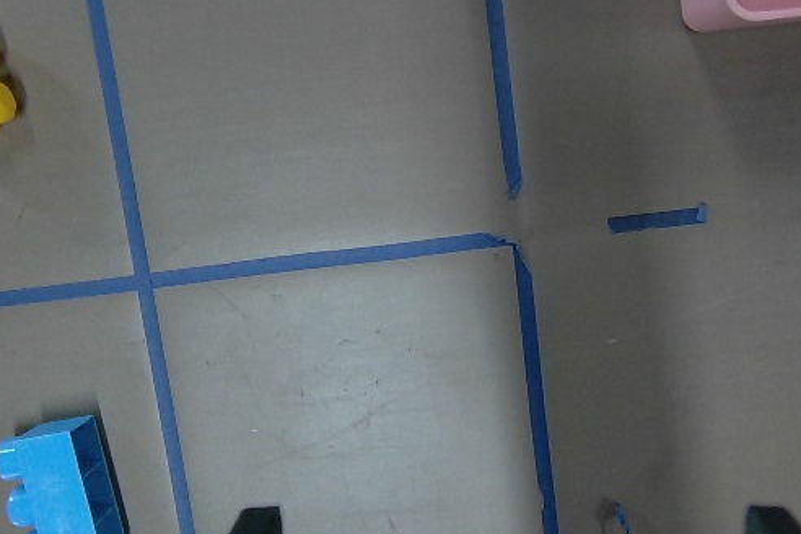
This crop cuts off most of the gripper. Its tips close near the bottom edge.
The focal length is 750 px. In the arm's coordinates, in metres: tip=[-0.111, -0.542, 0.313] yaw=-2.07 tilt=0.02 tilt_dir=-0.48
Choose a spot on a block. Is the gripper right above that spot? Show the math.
Block: pixel (67, 500)
Where the gripper would land: (484, 292)
Offset right in the picture: about -0.261 m
Offset up in the picture: about -0.121 m
Picture right, in the arm's axes = (cos(yaw), sin(yaw)) = (cos(-2.07), sin(-2.07)) = (-0.479, -0.878)
Picture up, in the arm's axes = (-sin(yaw), cos(yaw)) = (0.878, -0.479)
Move = offset right * picture right + offset up * picture up = -0.261 * (-0.479, -0.878) + (-0.121) * (0.878, -0.479) = (0.019, 0.287) m
Goal = tip + move = (-0.111, -0.542) + (0.019, 0.287) = (-0.092, -0.255) m
Length of the move = sqrt(0.019^2 + 0.287^2) = 0.288 m
Lined up (within 0.02 m)? 0.288 >= 0.02, so no
